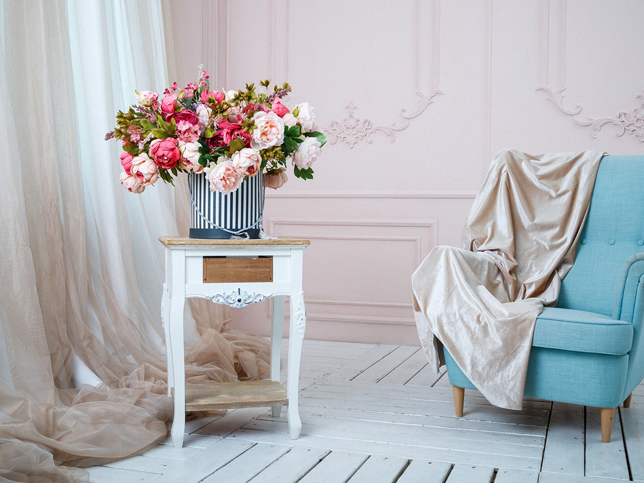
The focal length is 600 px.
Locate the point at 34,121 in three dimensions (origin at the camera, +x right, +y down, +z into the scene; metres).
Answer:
(-1.03, -0.43, 2.16)

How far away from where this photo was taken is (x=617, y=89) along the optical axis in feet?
10.3

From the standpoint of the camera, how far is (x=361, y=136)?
3609 millimetres

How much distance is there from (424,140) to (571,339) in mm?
1856

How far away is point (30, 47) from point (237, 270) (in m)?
1.17

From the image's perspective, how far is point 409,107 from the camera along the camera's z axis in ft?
11.5

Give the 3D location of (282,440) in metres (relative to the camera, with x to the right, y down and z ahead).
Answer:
(-0.12, 0.62, 1.89)

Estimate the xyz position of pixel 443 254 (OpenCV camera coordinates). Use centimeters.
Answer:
(45, 5, 219)

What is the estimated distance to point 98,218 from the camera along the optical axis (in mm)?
2450

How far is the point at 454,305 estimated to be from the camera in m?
2.08

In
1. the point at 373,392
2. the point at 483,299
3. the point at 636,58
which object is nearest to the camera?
the point at 483,299

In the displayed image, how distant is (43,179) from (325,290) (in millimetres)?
1902

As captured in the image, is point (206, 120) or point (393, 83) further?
point (393, 83)

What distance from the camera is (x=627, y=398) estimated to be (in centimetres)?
225

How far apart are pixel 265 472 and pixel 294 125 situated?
1009mm

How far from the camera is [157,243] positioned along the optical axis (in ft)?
9.07

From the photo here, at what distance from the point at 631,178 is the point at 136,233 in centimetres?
209

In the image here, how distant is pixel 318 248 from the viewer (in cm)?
370

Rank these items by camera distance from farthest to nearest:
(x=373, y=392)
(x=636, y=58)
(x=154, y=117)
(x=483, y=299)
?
(x=636, y=58) → (x=373, y=392) → (x=483, y=299) → (x=154, y=117)

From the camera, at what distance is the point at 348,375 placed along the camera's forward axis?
2.75 metres

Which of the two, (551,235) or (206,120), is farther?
(551,235)

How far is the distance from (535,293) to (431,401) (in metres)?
0.58

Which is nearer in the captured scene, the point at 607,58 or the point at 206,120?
the point at 206,120
